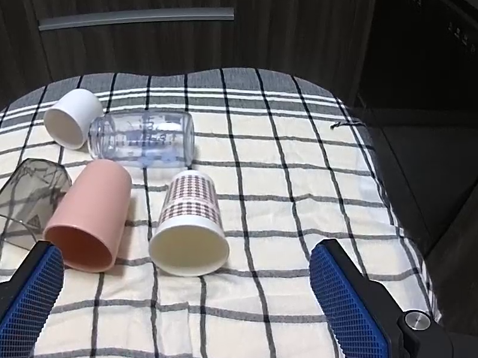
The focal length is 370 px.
Q: After rotating the frame by 180°, which direction from the white cup at x=68, y=120, left or right, would you look to find the dishwasher at x=451, y=49?
[A] left [B] right
A: [A] left
Q: Moving your eyes downward from the top of the picture, which do you hit first: the pink cup at x=85, y=225 or the white cup at x=68, y=120?
[A] the pink cup [B] the white cup
A: [B] the white cup
Q: Viewing this photo upside down, on which side of the dishwasher at x=451, y=49 does the pink cup at x=85, y=225 appear: left or right?
[A] left [B] right
A: [B] right
Q: In a depth map coloured red for near and blue for far, would the white cup at x=68, y=120 be redder than the pink cup at x=85, y=225?
[A] no [B] yes
A: [A] no
Q: Would it be incorrect to say the pink cup at x=85, y=225 sits farther from the lens than the white cup at x=68, y=120?
[A] yes [B] no
A: [A] yes
